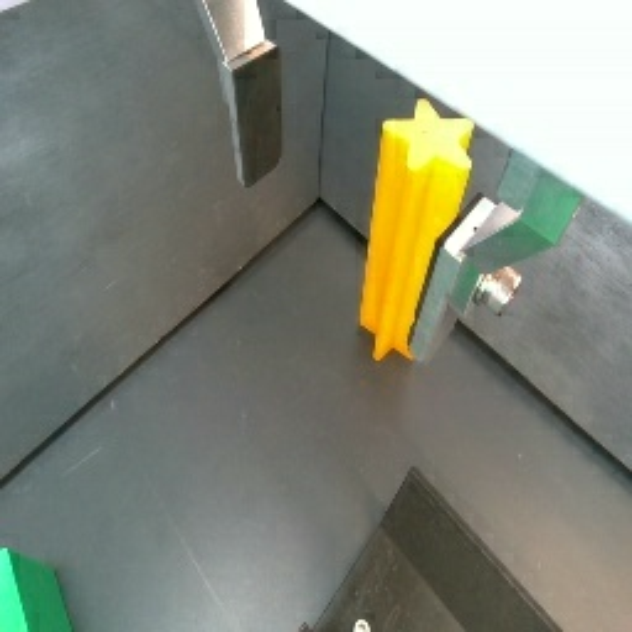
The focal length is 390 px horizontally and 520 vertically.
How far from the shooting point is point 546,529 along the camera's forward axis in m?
0.267

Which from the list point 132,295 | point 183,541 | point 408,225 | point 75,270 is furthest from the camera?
point 132,295

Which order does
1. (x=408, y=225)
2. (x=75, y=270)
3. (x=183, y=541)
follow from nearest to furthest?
1. (x=408, y=225)
2. (x=183, y=541)
3. (x=75, y=270)

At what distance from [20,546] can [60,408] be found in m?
0.073

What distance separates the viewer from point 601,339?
11.17 inches

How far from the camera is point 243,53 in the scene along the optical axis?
115 mm

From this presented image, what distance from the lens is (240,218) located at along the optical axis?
0.364m

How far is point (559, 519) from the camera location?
0.885 feet

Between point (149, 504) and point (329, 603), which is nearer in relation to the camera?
point (329, 603)

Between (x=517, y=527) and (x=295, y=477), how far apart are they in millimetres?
159

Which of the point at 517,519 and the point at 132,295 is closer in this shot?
the point at 517,519

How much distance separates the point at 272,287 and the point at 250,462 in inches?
5.06

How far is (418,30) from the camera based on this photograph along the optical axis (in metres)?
0.073

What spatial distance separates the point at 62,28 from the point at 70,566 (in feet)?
0.952

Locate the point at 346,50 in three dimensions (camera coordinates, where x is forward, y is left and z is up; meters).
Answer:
(0.395, -0.039, 0.207)

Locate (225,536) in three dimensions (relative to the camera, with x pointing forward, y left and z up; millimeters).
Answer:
(267, 57, -114)

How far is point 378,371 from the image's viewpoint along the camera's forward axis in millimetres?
325

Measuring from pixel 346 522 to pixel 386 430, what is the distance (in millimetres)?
62

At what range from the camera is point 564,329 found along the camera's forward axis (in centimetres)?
29.5

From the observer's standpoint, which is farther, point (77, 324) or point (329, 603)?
point (77, 324)

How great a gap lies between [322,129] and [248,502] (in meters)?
0.288

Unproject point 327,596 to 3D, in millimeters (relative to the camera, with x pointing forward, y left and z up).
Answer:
(251, -12, -136)

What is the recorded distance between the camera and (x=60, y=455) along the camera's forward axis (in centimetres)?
29.4
